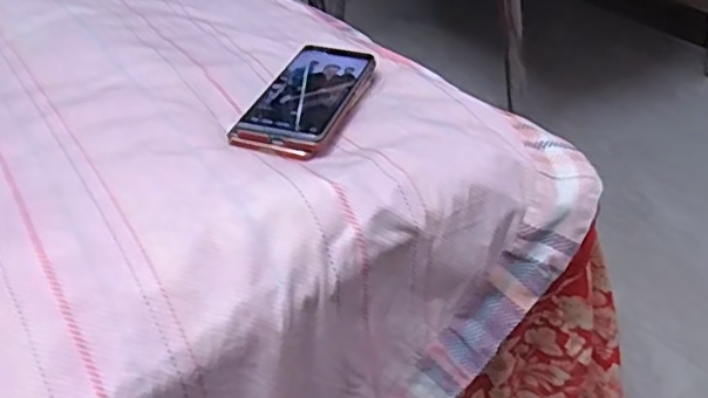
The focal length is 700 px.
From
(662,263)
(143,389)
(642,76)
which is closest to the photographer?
(143,389)

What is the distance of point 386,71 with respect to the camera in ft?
2.184

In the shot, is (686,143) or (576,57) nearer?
(686,143)

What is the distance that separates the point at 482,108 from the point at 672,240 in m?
0.693

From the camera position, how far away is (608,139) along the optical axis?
1383 millimetres

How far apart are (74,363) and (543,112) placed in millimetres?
1167

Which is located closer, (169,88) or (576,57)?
(169,88)

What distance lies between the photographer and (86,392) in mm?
409

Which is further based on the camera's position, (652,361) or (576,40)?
(576,40)

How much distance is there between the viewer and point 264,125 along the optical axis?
0.561 m

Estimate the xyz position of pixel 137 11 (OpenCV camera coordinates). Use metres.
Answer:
(-0.238, -0.207, 0.770)

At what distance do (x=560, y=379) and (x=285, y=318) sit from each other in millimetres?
357

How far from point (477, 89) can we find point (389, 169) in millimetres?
1057

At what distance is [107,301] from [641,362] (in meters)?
0.783

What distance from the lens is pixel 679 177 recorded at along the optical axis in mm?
1296

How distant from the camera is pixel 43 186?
1.684 ft

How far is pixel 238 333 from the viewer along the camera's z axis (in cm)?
44.5

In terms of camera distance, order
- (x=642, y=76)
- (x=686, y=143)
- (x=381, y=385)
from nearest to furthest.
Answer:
(x=381, y=385) → (x=686, y=143) → (x=642, y=76)

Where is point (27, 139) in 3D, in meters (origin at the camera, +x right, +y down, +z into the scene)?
(-0.266, -0.048, 0.571)

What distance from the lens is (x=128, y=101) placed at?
23.59 inches

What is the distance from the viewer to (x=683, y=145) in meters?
1.379

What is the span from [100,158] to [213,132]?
0.090 meters

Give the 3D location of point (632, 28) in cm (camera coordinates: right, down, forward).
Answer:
(67.5, -41.4, 170.0)
